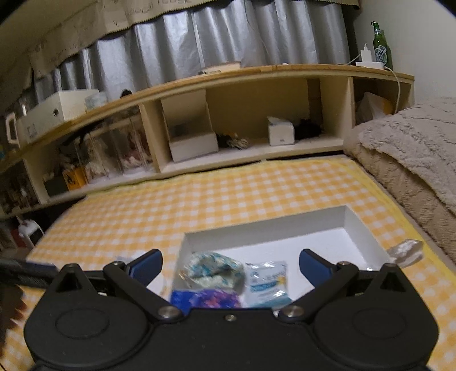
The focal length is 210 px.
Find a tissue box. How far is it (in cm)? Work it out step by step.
Location: (281, 131)
Edge pixels: (280, 118), (282, 145)
Size in pixels = sqrt((282 - 280)^2 + (145 - 118)^2) = 27 px
Actual size ≈ 9.8 cm
Depth = focal length * actual size / size in pixels = 210 * 9.8 / 27 = 76.2 cm
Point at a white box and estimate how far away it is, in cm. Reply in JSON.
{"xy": [194, 145], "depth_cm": 75.1}
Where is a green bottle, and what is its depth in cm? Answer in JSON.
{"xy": [380, 47], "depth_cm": 57.0}
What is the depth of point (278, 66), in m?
0.538
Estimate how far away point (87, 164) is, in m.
0.730
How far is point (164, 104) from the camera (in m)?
0.660
